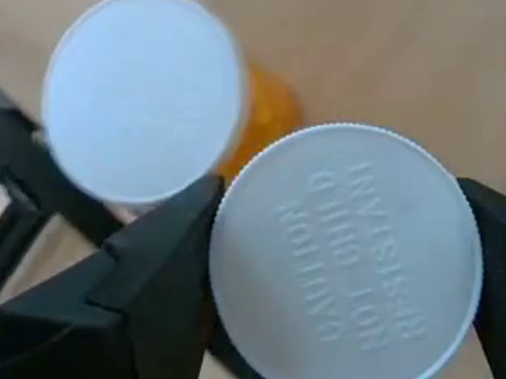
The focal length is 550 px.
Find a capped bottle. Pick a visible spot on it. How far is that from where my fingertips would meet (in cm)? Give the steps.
Where the fingertips would meet: at (347, 205), depth ≈ 11.0 cm
Capped bottle: at (346, 261), depth ≈ 8.9 cm
Forward = object depth - fingertip depth = 8.9 - 11.0 = -2.1 cm
Right of the fingertips ≈ -0.2 cm
Down from the fingertips ≈ 0.6 cm
Total distance = √(forward² + right² + down²) = √((-2.1)² + (-0.2)² + 0.6²) = 2.2 cm
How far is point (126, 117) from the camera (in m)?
0.14
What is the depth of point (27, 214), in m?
0.34
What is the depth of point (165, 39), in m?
0.14
